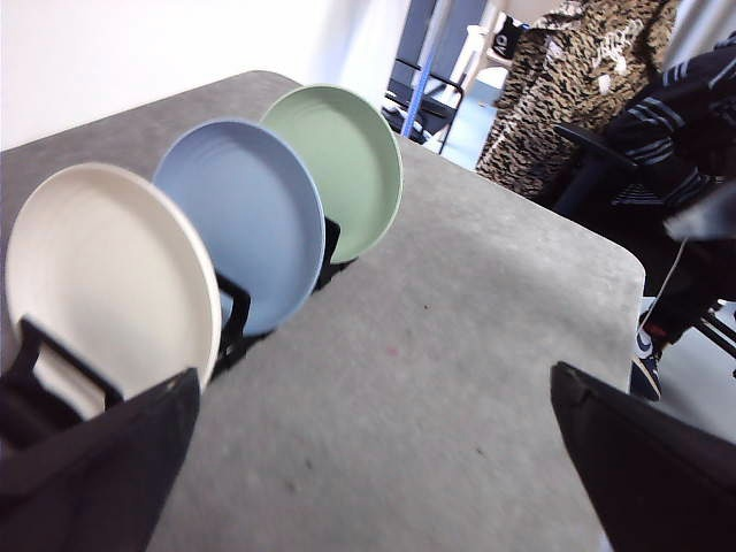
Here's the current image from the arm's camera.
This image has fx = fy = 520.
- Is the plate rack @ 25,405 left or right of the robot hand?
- left
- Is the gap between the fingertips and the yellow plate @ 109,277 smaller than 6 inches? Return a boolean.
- false
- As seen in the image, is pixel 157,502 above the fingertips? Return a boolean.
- false
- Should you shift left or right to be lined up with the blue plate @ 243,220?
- left
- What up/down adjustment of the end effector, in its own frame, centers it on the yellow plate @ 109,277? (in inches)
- down: 3.1 inches
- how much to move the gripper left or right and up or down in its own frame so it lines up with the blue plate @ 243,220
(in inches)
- left: 5.1 inches, down: 2.2 inches
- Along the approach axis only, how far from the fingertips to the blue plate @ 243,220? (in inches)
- 15.3 inches
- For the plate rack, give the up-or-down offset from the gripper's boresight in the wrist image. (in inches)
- down: 6.4 inches
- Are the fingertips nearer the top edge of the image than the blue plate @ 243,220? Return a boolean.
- false
